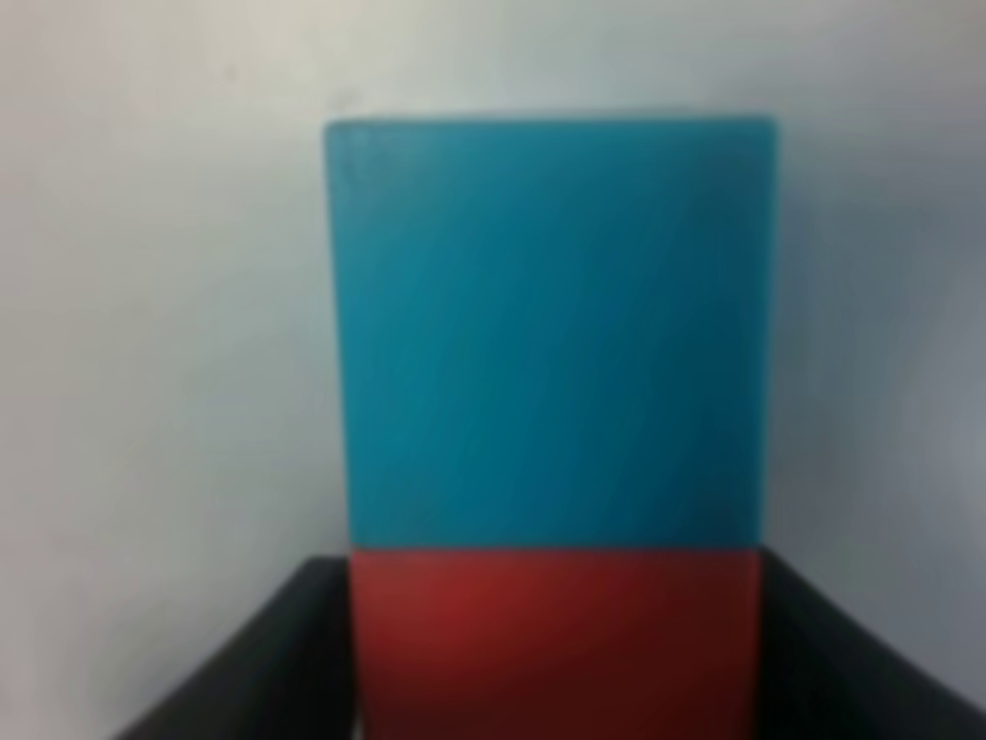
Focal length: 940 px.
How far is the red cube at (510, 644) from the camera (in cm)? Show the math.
Actual span ≈ 4.4 cm
Endpoints: (355, 644), (757, 644)
Span in the image = 757 − 355 = 402 px
Depth = focal length × actual span / span in the image = 940 × 4.4 / 402 = 10.3 cm
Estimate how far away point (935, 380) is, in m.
0.132
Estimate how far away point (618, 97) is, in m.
0.120
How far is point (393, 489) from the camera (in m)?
0.097
